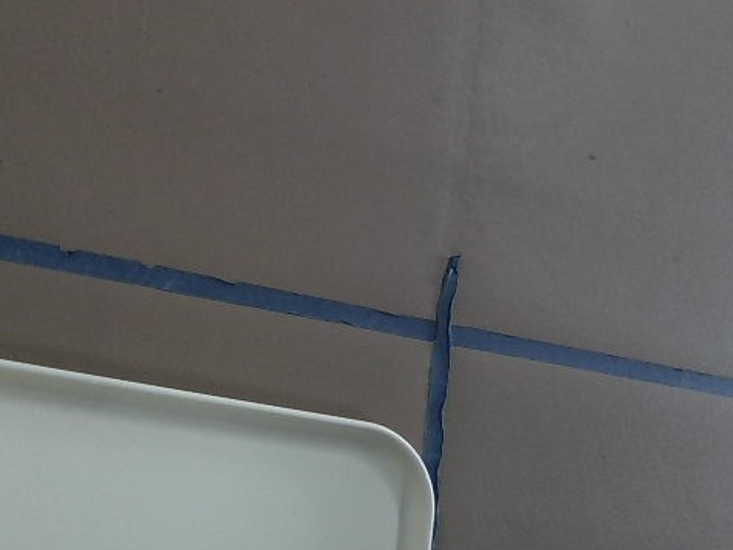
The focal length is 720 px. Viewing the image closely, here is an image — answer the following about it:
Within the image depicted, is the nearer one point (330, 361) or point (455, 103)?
point (330, 361)

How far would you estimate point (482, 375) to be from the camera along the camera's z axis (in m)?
0.335

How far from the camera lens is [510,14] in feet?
1.284

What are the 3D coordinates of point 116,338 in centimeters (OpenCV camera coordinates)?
(-9.9, 2.5, 28.3)

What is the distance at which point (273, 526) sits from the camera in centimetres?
28.3

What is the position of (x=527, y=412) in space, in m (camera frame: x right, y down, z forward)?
(0.077, 0.065, 0.339)

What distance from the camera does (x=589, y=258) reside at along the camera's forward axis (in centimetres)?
37.3

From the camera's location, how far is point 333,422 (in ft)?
0.972

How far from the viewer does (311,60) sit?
1.126 feet

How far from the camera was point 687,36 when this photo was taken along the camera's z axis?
0.436 m

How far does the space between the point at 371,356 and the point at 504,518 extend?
3.78 inches

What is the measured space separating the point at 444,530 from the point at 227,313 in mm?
134

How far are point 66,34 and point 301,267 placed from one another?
13.8 cm

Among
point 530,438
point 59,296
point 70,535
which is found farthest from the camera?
point 530,438

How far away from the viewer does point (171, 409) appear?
0.919ft

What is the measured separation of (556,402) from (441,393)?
0.203 ft

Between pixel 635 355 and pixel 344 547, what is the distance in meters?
0.182

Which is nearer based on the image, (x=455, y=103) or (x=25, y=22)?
(x=25, y=22)

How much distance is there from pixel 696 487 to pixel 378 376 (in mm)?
182

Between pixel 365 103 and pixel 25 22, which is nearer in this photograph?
pixel 25 22

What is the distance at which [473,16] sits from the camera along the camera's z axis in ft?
1.255

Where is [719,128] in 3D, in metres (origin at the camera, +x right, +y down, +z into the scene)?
(0.208, -0.086, 0.427)

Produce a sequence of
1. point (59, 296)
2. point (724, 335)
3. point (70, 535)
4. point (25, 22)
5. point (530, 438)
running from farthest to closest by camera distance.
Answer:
point (724, 335)
point (530, 438)
point (25, 22)
point (59, 296)
point (70, 535)
